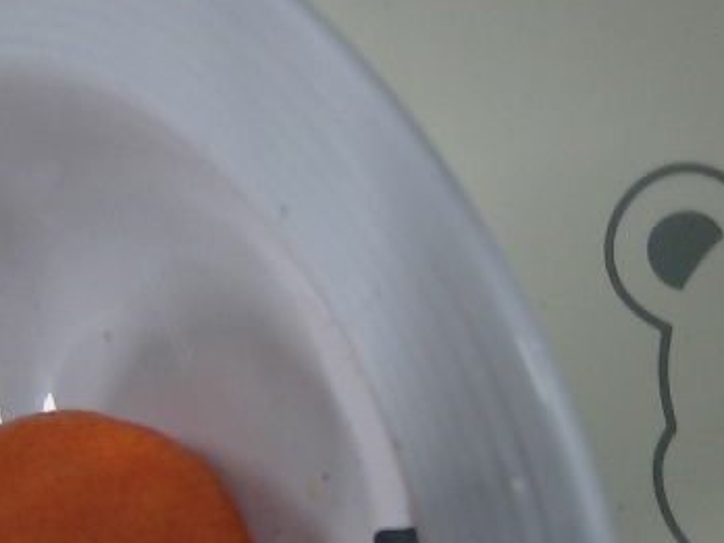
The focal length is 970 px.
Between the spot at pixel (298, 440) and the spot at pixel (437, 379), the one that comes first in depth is the spot at pixel (437, 379).
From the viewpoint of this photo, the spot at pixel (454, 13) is 229 millimeters away.
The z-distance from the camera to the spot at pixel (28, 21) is 150 millimeters.
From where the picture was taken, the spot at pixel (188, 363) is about 181 millimeters away.
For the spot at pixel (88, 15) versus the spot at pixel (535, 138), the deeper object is the spot at pixel (535, 138).
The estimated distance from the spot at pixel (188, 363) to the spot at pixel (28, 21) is 67 millimeters.
